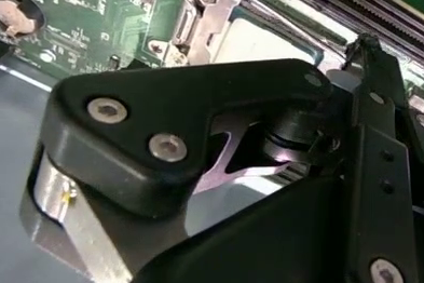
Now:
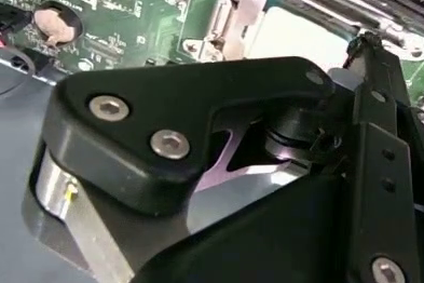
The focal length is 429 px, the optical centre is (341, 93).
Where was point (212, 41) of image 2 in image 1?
[176, 45]
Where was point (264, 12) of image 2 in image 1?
[230, 22]
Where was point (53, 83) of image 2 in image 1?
[14, 73]
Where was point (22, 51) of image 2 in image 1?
out of view
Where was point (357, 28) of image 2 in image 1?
[324, 44]
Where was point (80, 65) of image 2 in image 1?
[42, 56]
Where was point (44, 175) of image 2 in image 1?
on the gripper
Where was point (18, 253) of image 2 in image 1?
out of view
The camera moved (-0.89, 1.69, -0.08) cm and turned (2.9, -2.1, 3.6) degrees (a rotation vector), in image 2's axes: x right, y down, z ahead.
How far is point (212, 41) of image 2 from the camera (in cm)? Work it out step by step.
Same point in image 1: (176, 45)
Lens distortion: small
Corrected for the turn = (176, 45) rotated by (-2.9, 2.1, -3.6) degrees = (192, 77)
Shift in y = 77 - 41 = 36 px
Pixels from centre = 77 - 93 = -16 px
Depth = (focal length * move down - pixels from centre * move ahead) / shift = (429 * 1.69 - (-16) * (-0.08)) / 36 = (725.01 - 1.28) / 36 = 723.73 / 36 = 20.1 cm
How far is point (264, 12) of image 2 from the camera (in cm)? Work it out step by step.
Same point in image 1: (230, 22)
Lens distortion: small
Corrected for the turn = (230, 22) rotated by (-2.9, 2.1, -3.6) degrees = (244, 51)
Shift in y = 51 - 12 = 39 px
Pixels from centre = 51 - 93 = -42 px
Depth = (focal length * move down - pixels from centre * move ahead) / shift = (429 * 1.69 - (-42) * (-0.08)) / 39 = (725.01 - 3.36) / 39 = 721.65 / 39 = 18.5 cm
